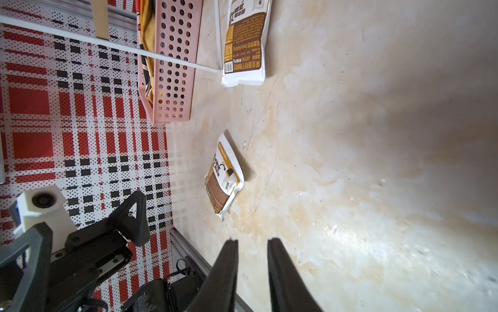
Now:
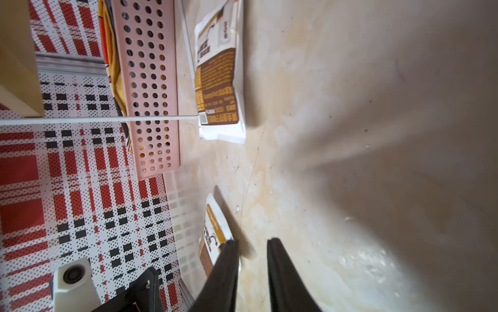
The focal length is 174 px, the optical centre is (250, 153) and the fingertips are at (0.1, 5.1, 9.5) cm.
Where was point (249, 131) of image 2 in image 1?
[265, 79]
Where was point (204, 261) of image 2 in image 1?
[210, 186]
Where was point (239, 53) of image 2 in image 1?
[267, 18]
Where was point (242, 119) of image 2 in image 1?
[264, 66]
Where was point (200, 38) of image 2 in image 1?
[236, 2]
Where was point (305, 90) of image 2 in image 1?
[310, 47]
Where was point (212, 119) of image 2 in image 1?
[238, 67]
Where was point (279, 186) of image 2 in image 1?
[282, 118]
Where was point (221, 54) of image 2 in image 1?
[254, 15]
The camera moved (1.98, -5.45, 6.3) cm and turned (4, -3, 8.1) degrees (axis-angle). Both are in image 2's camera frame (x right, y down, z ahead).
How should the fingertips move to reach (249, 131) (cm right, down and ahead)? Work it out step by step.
Same point in image 1: (265, 79)
Lens distortion: small, but non-square pixels can throw off triangulation
Estimated depth ≈ 16.5 cm
Right of the camera ≈ -0.1 cm
Down from the camera ≈ -1.9 cm
From the fingertips = (right, down, depth) - fingertips = (-0.1, -1.9, 16.5) - (0.1, 5.1, 9.5) = (-0.2, -7.0, 7.0) cm
Between the fingers? no
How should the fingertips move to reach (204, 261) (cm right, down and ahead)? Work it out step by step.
Same point in image 1: (210, 186)
Lens distortion: small, but non-square pixels can throw off triangulation
Estimated depth ≈ 23.9 cm
Right of the camera ≈ -6.3 cm
Down from the camera ≈ 13.8 cm
From the fingertips = (right, down, depth) - fingertips = (-6.3, 13.8, 23.9) - (0.1, 5.1, 9.5) = (-6.4, 8.7, 14.4) cm
Between the fingers? no
